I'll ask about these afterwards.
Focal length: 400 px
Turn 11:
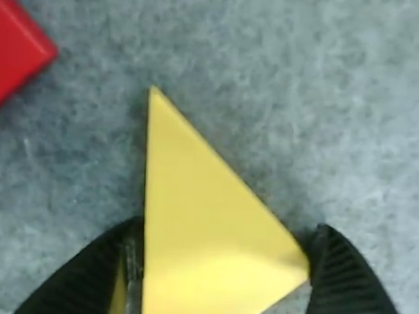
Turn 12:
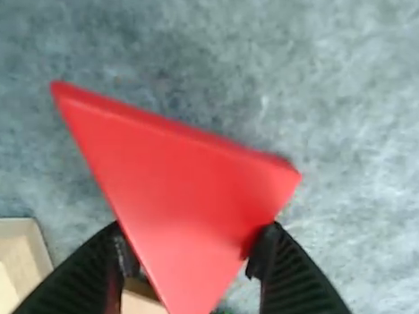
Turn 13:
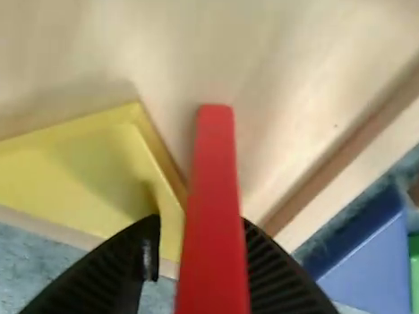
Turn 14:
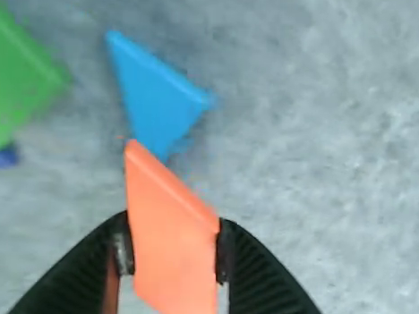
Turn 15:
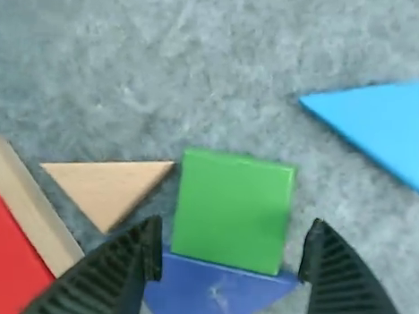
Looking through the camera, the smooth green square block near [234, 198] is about 5 in away.
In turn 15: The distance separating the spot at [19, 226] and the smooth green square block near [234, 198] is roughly 3 in.
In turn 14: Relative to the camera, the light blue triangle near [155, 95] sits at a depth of 5 in.
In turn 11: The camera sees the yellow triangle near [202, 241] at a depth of 4 in.
